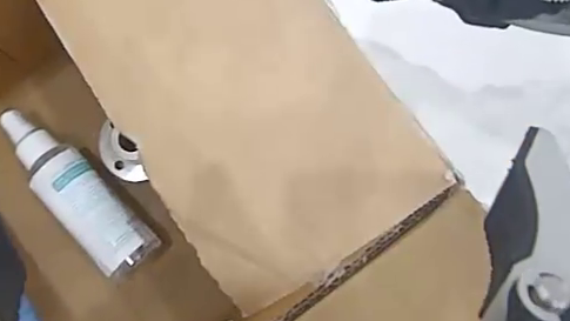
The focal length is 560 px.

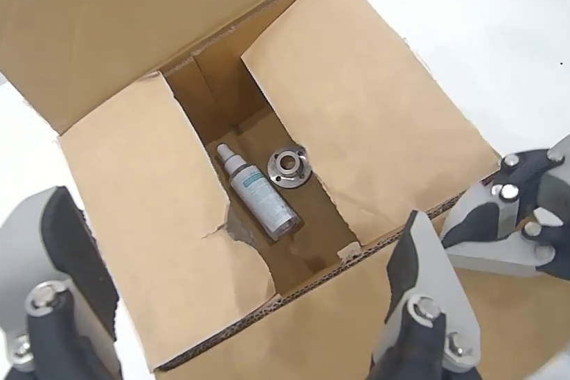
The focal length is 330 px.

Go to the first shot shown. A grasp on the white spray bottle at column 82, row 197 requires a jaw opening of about 41mm.
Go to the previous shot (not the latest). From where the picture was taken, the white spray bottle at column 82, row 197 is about 359mm away.
